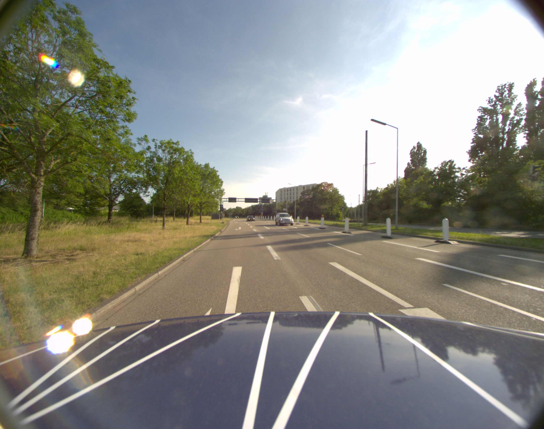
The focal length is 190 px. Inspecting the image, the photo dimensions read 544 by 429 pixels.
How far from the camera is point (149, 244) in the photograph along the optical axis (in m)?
11.0

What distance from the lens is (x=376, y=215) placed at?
5489 cm

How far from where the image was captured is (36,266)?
21.2ft

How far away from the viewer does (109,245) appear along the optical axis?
968cm

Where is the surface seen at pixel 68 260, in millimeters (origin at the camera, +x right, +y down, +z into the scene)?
(-7887, 1709, 7375)

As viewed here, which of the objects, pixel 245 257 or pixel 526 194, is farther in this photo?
pixel 526 194

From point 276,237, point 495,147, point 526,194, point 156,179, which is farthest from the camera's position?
point 495,147

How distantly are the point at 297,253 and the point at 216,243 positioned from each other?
5388mm

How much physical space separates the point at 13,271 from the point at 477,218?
41033 millimetres

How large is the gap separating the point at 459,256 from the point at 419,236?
531 cm

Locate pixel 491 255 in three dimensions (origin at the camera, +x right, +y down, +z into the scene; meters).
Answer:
(8.52, 1.52, 7.45)

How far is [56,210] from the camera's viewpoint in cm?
2759

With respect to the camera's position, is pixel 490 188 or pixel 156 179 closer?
pixel 156 179

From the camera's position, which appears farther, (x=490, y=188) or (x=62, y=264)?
(x=490, y=188)

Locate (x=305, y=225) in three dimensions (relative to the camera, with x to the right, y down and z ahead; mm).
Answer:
(4981, 1289, 29160)

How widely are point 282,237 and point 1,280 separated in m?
12.0

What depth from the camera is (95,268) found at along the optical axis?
6046 millimetres

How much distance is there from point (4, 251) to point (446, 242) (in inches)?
777

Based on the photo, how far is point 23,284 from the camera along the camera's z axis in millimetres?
4474

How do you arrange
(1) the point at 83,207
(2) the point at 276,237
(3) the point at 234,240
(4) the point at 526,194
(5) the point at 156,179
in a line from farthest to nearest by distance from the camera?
(1) the point at 83,207 > (4) the point at 526,194 > (5) the point at 156,179 > (2) the point at 276,237 > (3) the point at 234,240

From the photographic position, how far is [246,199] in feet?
197

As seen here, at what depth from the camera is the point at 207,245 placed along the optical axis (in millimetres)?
10771

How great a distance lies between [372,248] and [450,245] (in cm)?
376
